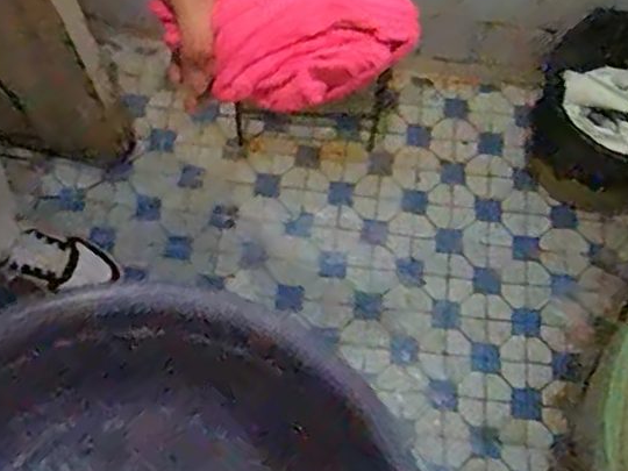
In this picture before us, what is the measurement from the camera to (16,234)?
110.7 cm

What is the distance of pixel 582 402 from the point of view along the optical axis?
1075 mm

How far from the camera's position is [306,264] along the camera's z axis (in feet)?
3.887

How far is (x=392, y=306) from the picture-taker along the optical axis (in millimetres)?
1148

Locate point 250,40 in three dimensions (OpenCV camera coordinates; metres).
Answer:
(-0.035, -0.108, 0.413)

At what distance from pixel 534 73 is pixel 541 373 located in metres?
0.463

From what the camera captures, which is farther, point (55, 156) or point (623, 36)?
point (55, 156)

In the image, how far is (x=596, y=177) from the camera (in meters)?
1.154

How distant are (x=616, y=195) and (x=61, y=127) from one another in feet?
2.898

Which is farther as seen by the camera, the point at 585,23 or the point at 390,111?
the point at 390,111

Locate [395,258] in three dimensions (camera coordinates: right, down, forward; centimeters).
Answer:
(12.8, 3.5, 117.8)

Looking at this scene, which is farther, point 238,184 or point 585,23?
point 238,184

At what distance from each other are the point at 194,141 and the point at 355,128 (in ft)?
0.878

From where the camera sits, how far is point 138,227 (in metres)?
1.208

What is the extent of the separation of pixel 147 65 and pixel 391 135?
43.0 cm

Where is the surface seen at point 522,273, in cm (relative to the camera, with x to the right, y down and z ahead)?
(31.9, 5.8, 115.3)

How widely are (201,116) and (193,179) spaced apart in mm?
111

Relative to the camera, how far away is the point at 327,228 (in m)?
1.197

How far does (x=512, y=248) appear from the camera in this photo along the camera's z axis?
3.825ft

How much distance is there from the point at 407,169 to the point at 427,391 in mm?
353

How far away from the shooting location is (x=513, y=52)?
1.196m
